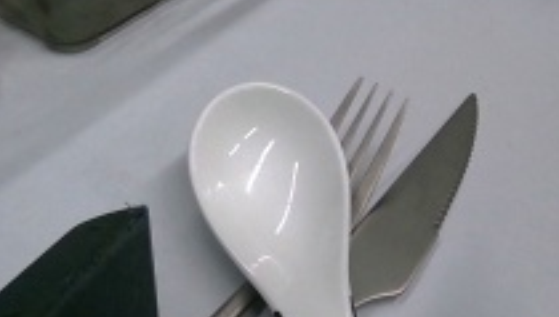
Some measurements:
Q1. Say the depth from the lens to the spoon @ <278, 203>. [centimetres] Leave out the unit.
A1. 15.2

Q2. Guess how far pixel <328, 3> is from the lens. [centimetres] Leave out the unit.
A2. 25.0

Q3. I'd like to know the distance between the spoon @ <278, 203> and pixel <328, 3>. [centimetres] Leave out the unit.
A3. 12.7

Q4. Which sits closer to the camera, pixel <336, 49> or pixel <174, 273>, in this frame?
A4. pixel <174, 273>

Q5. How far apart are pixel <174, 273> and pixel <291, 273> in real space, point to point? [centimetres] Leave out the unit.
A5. 3.4

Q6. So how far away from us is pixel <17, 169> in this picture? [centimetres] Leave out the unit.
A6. 17.5

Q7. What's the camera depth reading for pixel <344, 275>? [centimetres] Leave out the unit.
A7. 14.0

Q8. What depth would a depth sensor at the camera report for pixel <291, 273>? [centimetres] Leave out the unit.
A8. 13.8

